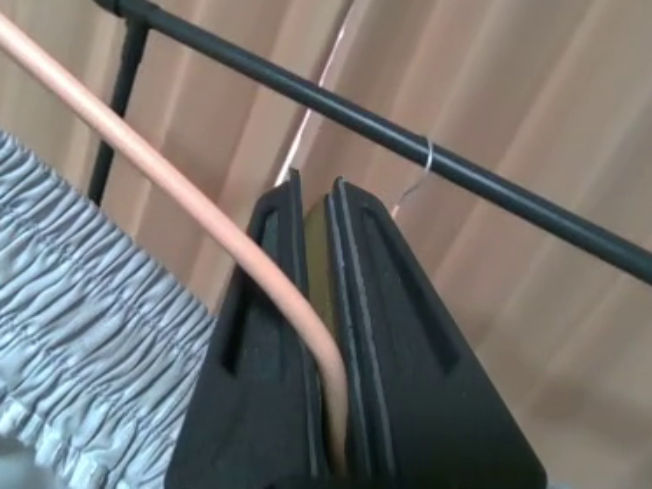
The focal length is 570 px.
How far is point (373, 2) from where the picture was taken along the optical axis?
2.113 feet

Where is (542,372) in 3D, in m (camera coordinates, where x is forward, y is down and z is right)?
(0.784, 0.167, 0.280)

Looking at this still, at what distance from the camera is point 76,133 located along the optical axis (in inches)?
34.05

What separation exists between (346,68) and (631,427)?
58.2cm

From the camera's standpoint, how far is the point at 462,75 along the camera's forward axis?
2.131ft

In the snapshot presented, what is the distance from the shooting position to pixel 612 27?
592 millimetres

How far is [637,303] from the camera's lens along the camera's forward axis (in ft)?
2.325

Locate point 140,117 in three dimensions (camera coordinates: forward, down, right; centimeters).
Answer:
(79.6, -18.4, -26.9)

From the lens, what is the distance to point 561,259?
71.5 centimetres

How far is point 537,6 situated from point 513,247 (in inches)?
10.92

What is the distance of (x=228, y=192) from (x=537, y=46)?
0.435m

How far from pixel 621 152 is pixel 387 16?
293 mm

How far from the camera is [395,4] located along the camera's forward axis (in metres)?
0.638

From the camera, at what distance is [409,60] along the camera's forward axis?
0.657 metres

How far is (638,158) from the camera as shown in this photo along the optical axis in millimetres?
635

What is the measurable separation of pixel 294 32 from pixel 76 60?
35.3cm

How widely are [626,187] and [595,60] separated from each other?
0.144m

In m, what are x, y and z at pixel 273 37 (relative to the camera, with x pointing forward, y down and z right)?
(0.684, -0.253, -0.066)
